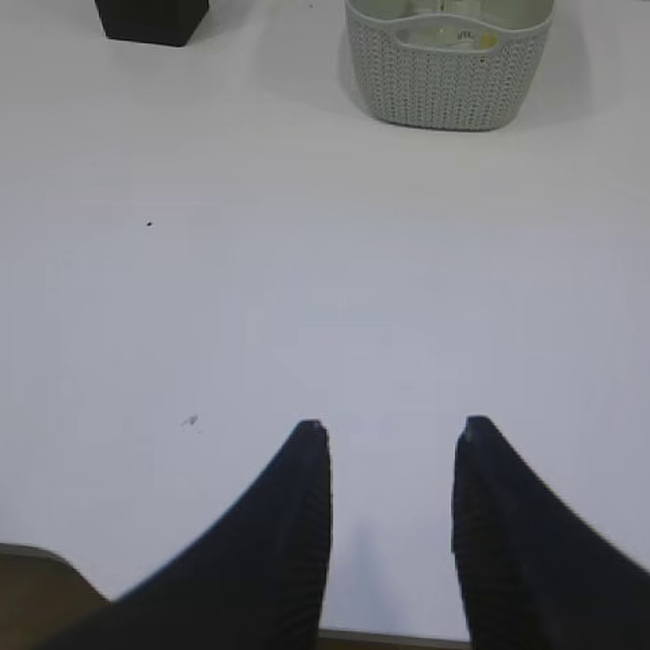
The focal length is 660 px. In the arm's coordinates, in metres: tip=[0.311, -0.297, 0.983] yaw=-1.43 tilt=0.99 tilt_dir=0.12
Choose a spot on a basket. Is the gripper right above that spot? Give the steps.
Basket: at (417, 81)
Going straight down, the gripper lands at: (371, 609)
Gap right in the image ≈ 0.035 m
Gap up in the image ≈ 0.347 m
Image right, in the arm's axes = (cos(yaw), sin(yaw)) = (cos(-1.43), sin(-1.43)) = (0.140, -0.990)
Image up, in the arm's axes = (-sin(yaw), cos(yaw)) = (0.990, 0.140)
Move = gap right · image right + gap up · image up = 0.035 · (0.140, -0.990) + 0.347 · (0.990, 0.140) = (0.348, 0.014) m
Target = tip + move = (0.311, -0.297) + (0.348, 0.014) = (0.659, -0.283) m
Distance to move = √(0.348² + 0.014²) = 0.348 m
Lined up (within 0.02 m)? 0.348 ≥ 0.02, so no
